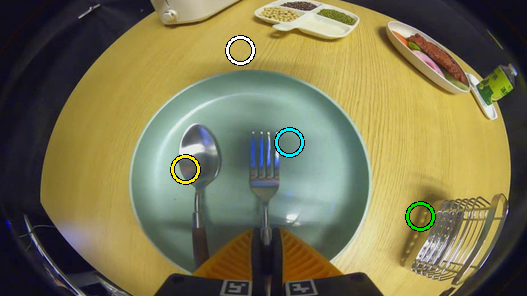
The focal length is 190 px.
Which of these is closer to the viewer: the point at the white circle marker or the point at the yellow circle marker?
The point at the yellow circle marker.

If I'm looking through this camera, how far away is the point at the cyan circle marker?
Approximately 161 millimetres.

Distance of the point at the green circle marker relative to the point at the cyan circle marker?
Approximately 174 millimetres.

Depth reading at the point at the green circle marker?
Approximately 136 millimetres.

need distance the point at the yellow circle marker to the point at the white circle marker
Approximately 181 millimetres.

